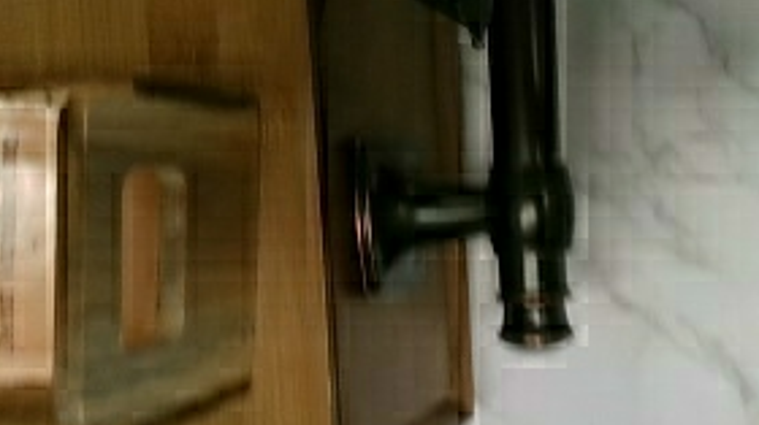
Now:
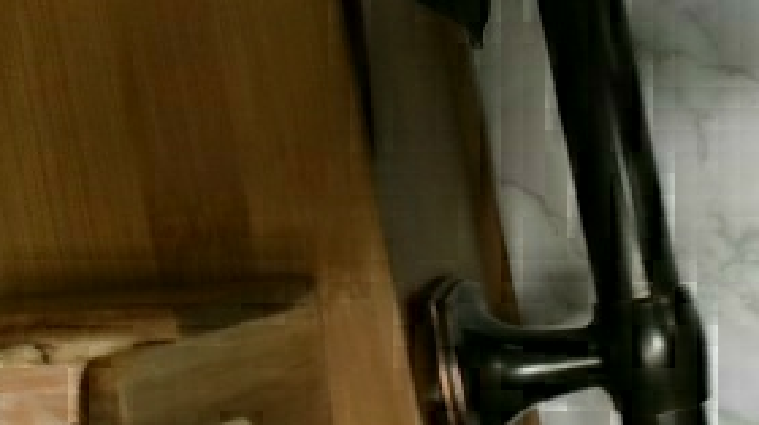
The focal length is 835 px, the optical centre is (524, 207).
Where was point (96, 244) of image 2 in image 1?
[108, 53]
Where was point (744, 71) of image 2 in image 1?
[683, 6]
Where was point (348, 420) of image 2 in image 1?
[270, 208]
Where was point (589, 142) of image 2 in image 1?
[504, 35]
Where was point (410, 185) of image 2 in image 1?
[357, 49]
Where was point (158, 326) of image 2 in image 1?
[121, 90]
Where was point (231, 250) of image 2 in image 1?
[203, 70]
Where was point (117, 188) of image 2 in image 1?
[128, 12]
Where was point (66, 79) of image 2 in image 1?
out of view
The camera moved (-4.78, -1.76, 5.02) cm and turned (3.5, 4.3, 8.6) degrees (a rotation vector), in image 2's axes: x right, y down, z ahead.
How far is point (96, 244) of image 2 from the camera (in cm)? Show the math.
In image 1: (108, 53)
Lens distortion: small
With the camera's turn undone = (108, 53) rotated by (-3.5, -4.3, -8.6) degrees = (15, 170)
Parallax in x = 15 − 96 = -81 px
Pixels from centre = 15 − 524 = -509 px
Depth = (focal length × move right − pixels from centre × move ahead) ÷ parallax = (835 × (-4.78) − (-509) × 5.02) ÷ (-81) = (-3991.3 − (-2555.18)) ÷ (-81) = -1436.12 ÷ (-81) = 17.7 cm
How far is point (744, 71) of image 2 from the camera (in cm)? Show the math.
In image 1: (683, 6)
Lens distortion: small
With the camera's turn undone = (683, 6) rotated by (-3.5, -4.3, -8.6) degrees = (590, 45)
Parallax in x = 590 − 744 = -154 px
Pixels from centre = 590 − 524 = 66 px
Depth = (focal length × move right − pixels from centre × move ahead) ÷ parallax = (835 × (-4.78) − 66 × 5.02) ÷ (-154) = (-3991.3 − 331.32) ÷ (-154) = -4322.62 ÷ (-154) = 28.1 cm
